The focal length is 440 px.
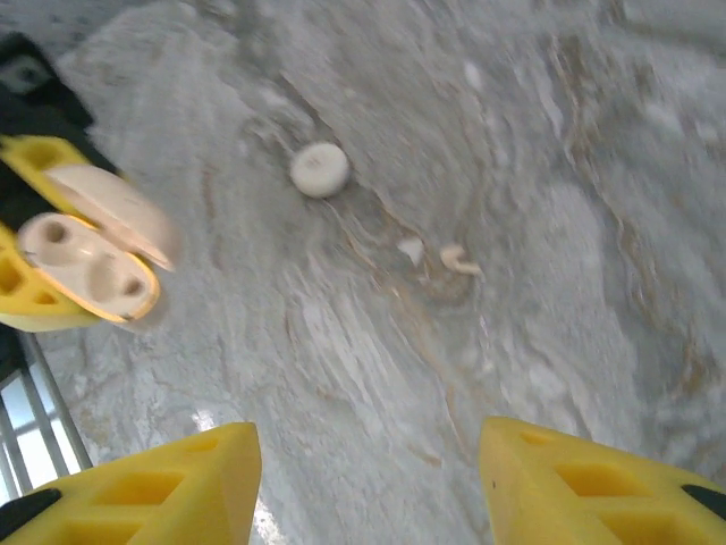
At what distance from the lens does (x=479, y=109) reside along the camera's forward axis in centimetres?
38.1

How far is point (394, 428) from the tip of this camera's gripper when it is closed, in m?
0.214

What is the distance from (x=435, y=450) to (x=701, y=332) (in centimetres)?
18.4

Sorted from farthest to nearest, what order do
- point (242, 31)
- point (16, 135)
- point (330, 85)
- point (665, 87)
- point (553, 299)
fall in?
point (242, 31), point (330, 85), point (665, 87), point (553, 299), point (16, 135)

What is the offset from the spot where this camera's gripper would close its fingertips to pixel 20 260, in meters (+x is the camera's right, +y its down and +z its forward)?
(-0.121, -0.040, 0.060)

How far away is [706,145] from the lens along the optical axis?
1.060 feet

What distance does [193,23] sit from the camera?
0.524 metres

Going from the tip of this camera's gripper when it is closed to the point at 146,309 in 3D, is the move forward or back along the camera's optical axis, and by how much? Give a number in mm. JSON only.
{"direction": "forward", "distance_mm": 56}

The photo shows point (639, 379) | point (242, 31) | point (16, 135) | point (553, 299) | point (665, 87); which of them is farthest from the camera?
point (242, 31)

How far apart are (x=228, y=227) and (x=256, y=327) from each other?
10.1 cm

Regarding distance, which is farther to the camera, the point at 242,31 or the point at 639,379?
the point at 242,31

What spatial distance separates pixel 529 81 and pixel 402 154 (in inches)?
5.03

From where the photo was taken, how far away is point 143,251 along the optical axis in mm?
151

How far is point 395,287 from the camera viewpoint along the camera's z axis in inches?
13.17

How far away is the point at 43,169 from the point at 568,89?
0.375 meters

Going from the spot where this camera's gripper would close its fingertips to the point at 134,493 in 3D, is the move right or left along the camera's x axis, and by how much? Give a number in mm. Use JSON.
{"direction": "left", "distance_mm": 38}

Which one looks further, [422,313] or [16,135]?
[422,313]

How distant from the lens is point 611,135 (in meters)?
0.344

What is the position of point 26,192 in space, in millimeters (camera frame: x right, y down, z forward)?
(-150, -36, 194)

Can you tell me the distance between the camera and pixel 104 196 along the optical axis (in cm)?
14.2

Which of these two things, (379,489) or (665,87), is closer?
(379,489)

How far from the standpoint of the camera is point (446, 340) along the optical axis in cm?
31.1

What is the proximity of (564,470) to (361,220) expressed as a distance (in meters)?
0.305

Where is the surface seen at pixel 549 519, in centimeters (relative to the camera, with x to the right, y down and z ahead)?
(2.5, 3.4, 6.0)

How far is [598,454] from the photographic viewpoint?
0.236 feet

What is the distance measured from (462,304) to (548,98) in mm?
197

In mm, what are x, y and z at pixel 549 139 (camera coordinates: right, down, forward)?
(149, -108, 355)
